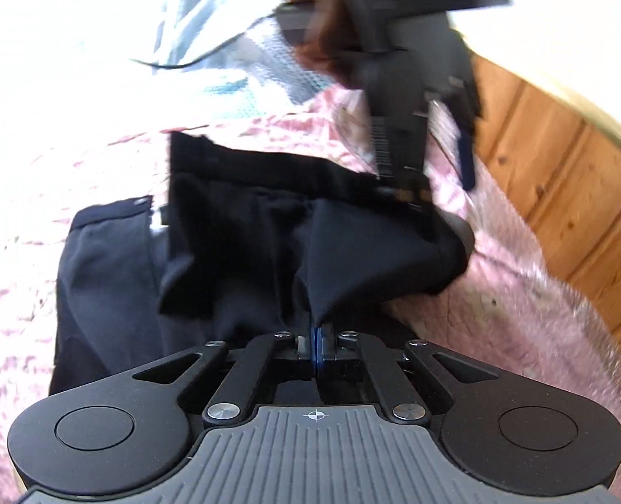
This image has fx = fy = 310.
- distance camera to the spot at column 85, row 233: 0.21 m
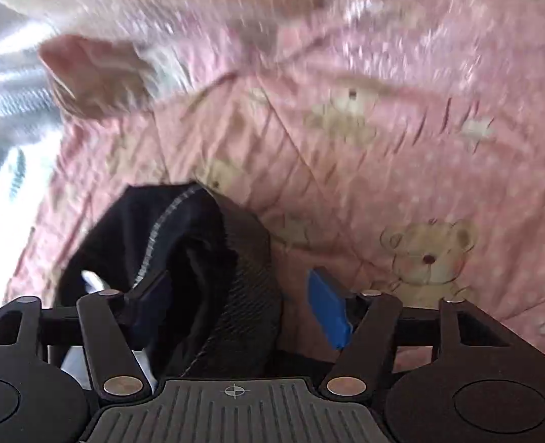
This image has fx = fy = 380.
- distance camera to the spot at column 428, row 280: 0.17 m
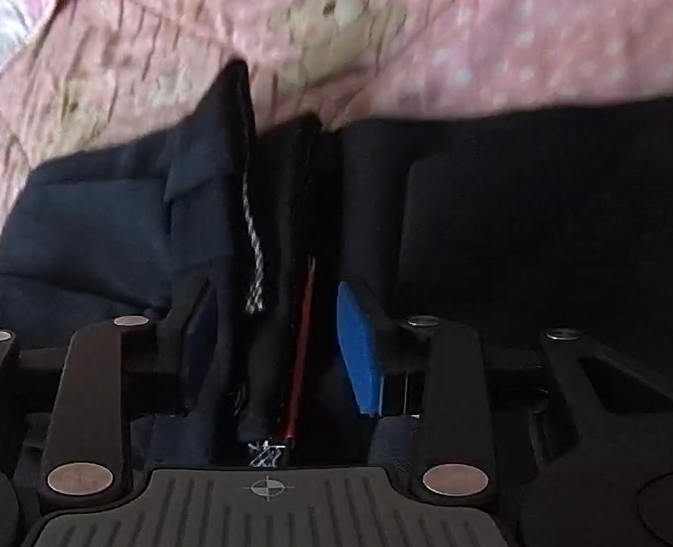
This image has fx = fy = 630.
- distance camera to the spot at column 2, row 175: 0.27 m
